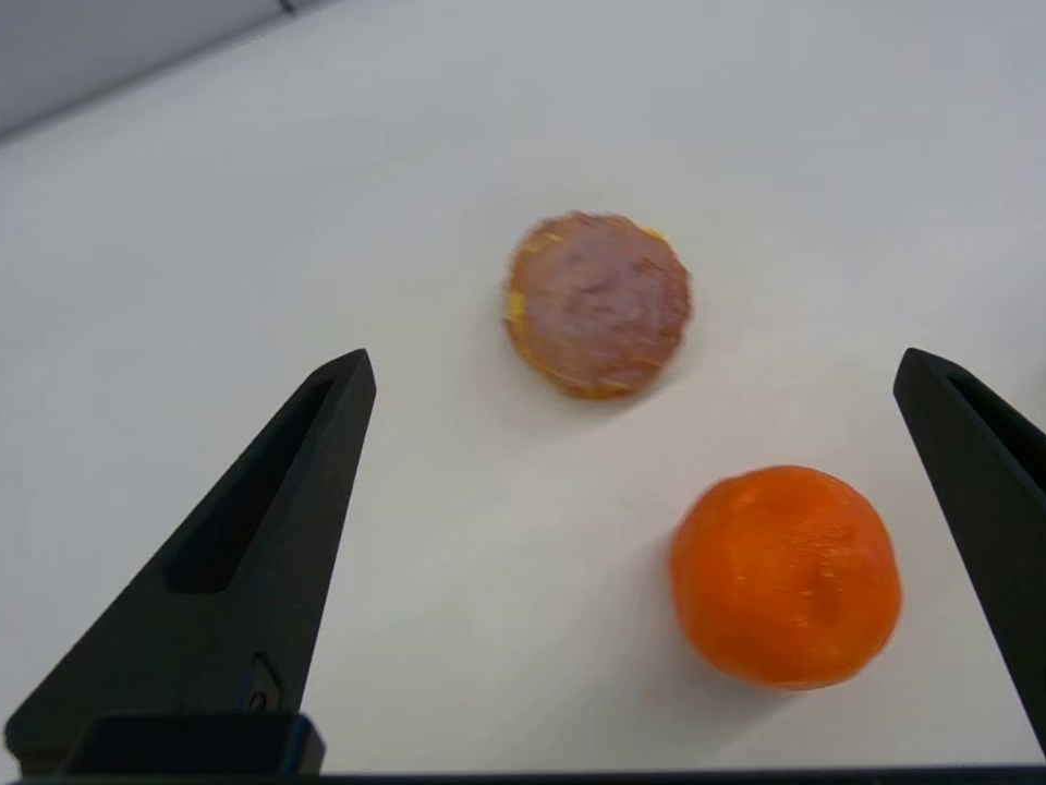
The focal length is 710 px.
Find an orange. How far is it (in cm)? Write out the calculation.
Location: (781, 557)
Edges: (759, 470), (808, 688)
Apparent span = √((808 - 759)² + (688 - 470)²) = 223 px
True span ≈ 6.8 cm
Depth = focal length × true span / apparent span = 710 × 6.8 / 223 = 21.7 cm
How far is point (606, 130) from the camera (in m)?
0.342
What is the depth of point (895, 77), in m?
0.351
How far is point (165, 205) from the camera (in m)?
0.330
